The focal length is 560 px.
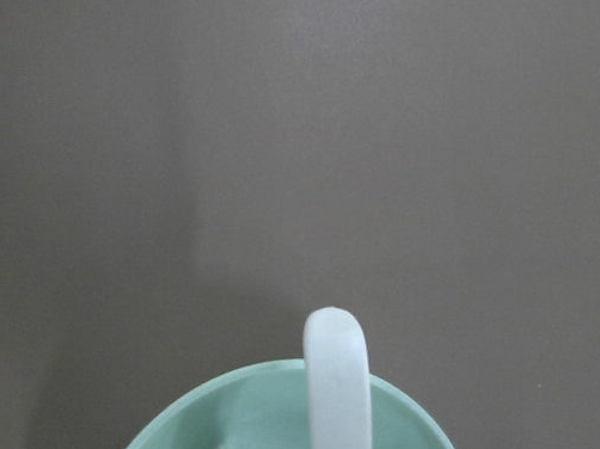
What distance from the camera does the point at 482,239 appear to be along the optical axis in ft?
0.86

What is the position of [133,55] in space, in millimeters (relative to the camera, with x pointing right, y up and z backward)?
(-70, 71, -236)

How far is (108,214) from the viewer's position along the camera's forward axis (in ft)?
0.75

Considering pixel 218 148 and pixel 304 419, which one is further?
pixel 218 148

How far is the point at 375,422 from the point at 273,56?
0.16 metres

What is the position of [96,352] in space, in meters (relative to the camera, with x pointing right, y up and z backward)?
(-0.081, -0.051, -0.221)

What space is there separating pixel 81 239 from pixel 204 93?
8.0cm

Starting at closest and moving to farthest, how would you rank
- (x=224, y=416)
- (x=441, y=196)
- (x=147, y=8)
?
(x=224, y=416)
(x=147, y=8)
(x=441, y=196)

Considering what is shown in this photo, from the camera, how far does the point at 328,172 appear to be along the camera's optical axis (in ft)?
0.82

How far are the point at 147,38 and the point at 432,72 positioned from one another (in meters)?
0.13

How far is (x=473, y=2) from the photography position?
27.5 cm

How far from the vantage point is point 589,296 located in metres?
0.27

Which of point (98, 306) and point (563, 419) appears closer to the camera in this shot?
point (98, 306)

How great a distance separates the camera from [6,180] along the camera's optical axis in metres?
0.22

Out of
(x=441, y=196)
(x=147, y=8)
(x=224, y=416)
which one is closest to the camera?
(x=224, y=416)

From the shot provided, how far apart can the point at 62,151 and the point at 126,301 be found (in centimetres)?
6.6

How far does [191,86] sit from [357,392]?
0.512 feet

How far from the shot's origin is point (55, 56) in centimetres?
22.9

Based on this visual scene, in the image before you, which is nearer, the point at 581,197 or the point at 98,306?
the point at 98,306

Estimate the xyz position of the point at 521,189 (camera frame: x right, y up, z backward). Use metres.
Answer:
(0.108, 0.017, -0.270)

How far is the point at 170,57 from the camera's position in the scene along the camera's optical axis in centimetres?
23.9

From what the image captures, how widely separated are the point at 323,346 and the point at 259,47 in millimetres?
158

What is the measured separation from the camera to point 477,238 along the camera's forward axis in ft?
0.86
